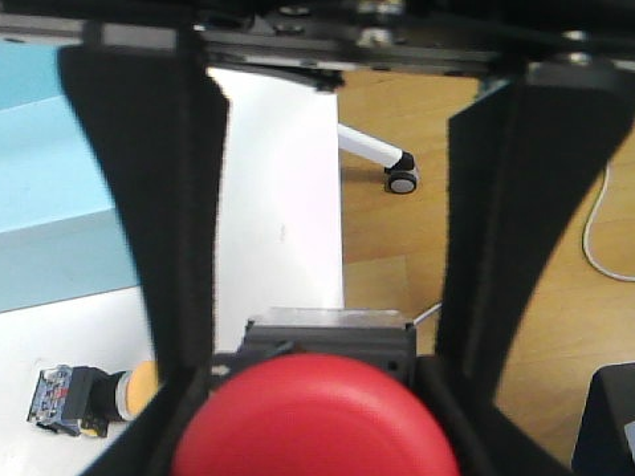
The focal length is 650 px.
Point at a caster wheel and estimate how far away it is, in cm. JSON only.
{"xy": [402, 182], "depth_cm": 143.8}
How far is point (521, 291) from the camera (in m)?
0.119
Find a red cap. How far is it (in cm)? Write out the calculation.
Pixel: (316, 463)
Endpoints: (178, 447), (450, 447)
Span in pixels = 450 - 178 = 272 px
Actual span ~ 3.4 cm
Distance = focal length * actual span / span in pixels = 650 * 3.4 / 272 = 8.1 cm
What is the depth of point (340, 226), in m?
0.452
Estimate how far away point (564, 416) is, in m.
1.100
